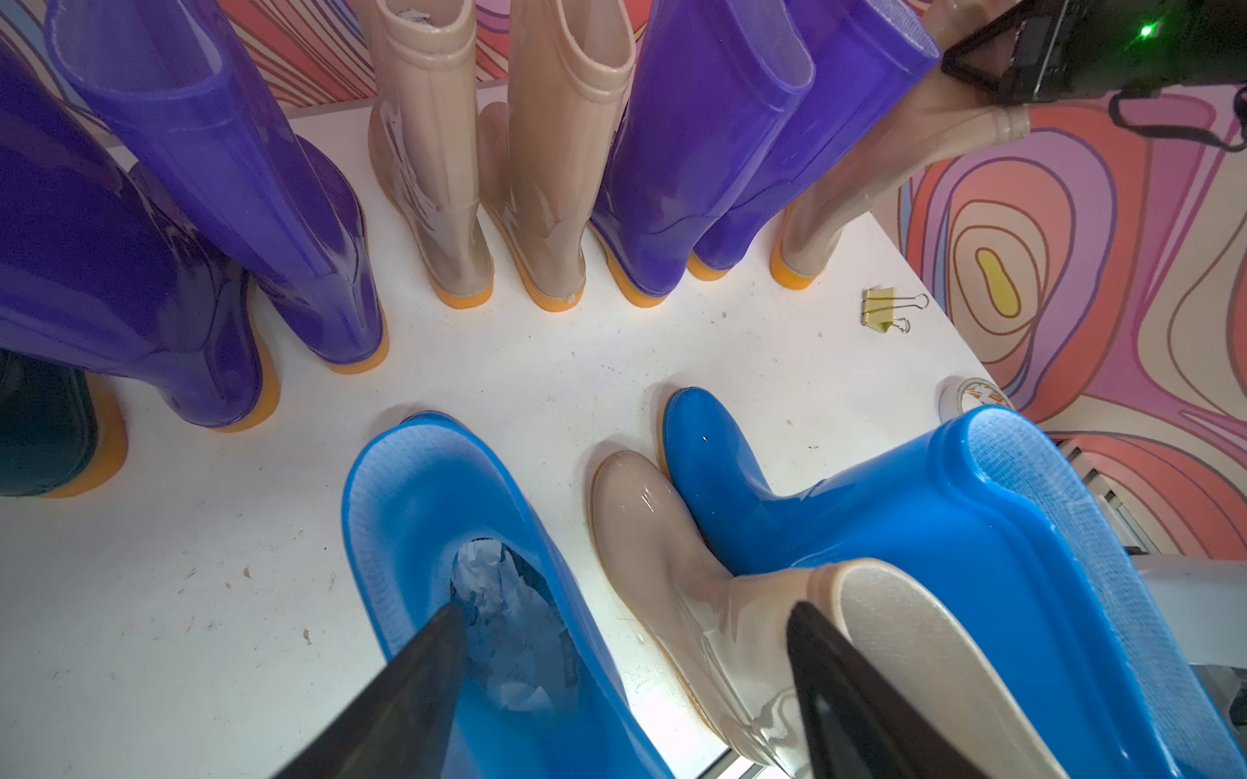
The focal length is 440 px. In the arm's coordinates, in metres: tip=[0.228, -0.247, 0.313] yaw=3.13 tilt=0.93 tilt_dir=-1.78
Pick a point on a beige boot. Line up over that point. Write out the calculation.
Beige boot: pixel (675, 559)
Spot straight below the gripper: (530, 606)
Gap right in the image ≈ 0.103 m
Gap up in the image ≈ 0.031 m
Image right, in the arm's axes = (cos(yaw), sin(yaw)) = (cos(3.13), sin(3.13)) = (-1.000, 0.012)
Image up, in the arm's axes = (-sin(yaw), cos(yaw)) = (-0.012, -1.000)
Move = gap right × image right + gap up × image up = 0.103 × (-1.000, 0.012) + 0.031 × (-0.012, -1.000) = (-0.103, -0.030) m
Goal = tip + move = (0.228, -0.247) + (-0.103, -0.030) = (0.125, -0.277) m
Length of the move = √((-0.103)² + (-0.030)²) = 0.107 m
Lined up already (within 0.02 m)? 0.107 ≥ 0.02, so no
